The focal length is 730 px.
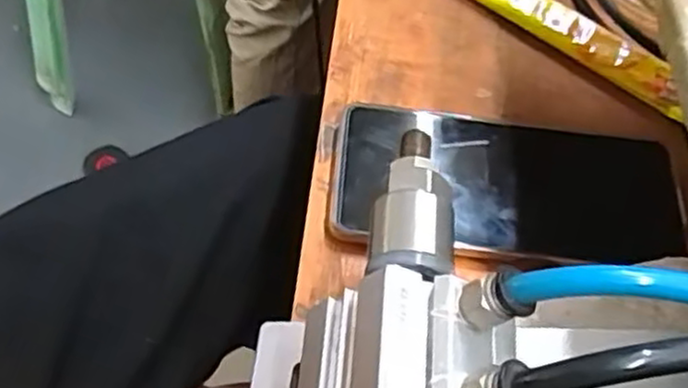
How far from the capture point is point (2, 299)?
0.397 metres

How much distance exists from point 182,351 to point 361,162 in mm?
163

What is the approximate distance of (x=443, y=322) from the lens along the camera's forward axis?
0.687 ft

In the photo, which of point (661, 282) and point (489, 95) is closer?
point (661, 282)

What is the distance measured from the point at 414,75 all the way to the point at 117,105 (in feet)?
3.957

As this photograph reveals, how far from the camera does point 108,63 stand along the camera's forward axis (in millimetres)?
1463

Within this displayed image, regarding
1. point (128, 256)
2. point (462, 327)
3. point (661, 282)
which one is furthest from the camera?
point (128, 256)

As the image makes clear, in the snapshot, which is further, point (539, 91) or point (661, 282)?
point (539, 91)

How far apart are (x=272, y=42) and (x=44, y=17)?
44.4 cm

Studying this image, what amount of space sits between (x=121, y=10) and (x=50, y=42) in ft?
1.080

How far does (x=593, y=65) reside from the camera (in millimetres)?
405

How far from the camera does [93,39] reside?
1.460 m

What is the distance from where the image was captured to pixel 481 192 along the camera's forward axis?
13.47 inches

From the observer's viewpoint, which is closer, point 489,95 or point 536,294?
point 536,294

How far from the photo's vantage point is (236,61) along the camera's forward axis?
0.936 metres

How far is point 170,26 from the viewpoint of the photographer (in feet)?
4.656

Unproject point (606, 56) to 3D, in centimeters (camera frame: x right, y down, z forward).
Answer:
(14.3, -7.5, 40.2)

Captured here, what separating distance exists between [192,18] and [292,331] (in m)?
1.218

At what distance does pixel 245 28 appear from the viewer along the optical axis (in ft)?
2.884

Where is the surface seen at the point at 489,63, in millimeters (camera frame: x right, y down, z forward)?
(79, -71, 402)

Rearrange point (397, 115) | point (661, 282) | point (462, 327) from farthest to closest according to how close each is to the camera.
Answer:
1. point (397, 115)
2. point (462, 327)
3. point (661, 282)

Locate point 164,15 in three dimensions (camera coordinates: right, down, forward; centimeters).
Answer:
(-35.0, -34.8, 141.6)

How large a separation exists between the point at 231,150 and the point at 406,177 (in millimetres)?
200
